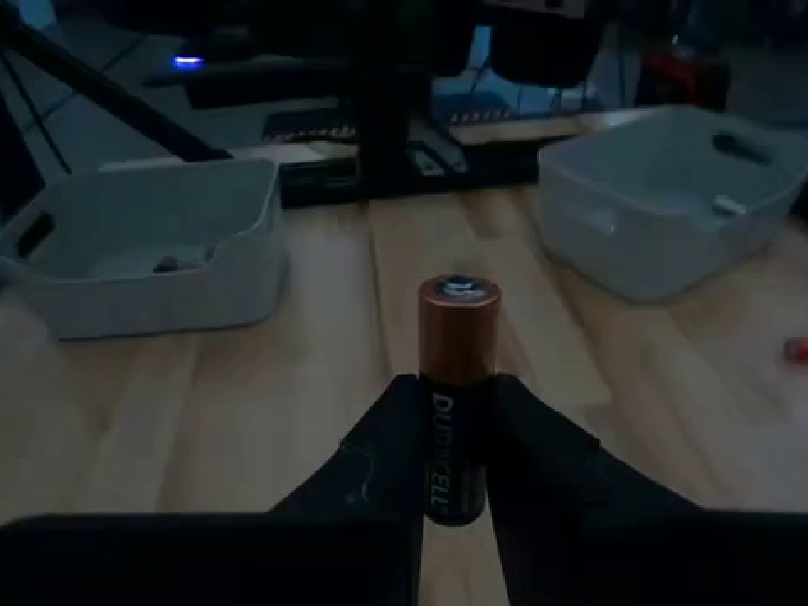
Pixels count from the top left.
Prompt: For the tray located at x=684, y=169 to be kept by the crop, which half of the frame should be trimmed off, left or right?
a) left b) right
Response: a

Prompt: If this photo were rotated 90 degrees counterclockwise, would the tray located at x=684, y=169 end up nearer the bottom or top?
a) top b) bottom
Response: a

